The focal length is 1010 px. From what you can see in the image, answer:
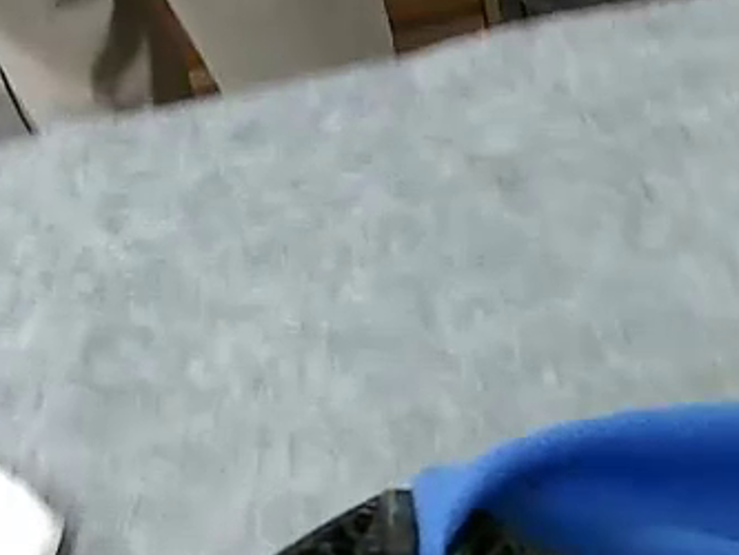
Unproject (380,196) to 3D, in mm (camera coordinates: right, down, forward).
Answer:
(4, -29, 364)

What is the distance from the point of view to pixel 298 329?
0.339 m

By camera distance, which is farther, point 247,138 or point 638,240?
point 247,138

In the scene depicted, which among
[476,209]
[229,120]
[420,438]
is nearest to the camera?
[420,438]

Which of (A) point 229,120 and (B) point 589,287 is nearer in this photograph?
(B) point 589,287

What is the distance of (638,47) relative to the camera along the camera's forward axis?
37.5 centimetres

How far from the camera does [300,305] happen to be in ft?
1.131

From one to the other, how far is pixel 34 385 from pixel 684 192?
0.744 feet

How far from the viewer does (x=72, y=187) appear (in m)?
0.402

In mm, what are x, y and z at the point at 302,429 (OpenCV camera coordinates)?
(-21, 47, 316)

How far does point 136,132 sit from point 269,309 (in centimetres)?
11.1

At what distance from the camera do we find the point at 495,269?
13.15 inches

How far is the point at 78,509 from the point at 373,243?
0.129 meters

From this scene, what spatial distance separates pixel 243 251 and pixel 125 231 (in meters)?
0.048

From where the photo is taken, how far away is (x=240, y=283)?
0.355m

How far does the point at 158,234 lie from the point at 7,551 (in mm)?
128

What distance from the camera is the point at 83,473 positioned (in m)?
0.324

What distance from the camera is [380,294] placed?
34.0 cm

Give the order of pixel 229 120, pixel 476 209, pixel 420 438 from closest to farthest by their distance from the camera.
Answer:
pixel 420 438 < pixel 476 209 < pixel 229 120

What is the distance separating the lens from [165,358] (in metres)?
0.344

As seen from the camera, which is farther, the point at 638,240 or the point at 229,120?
the point at 229,120

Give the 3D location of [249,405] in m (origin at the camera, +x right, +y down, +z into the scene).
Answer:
(-0.038, 0.041, 0.326)

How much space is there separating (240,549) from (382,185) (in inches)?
5.54
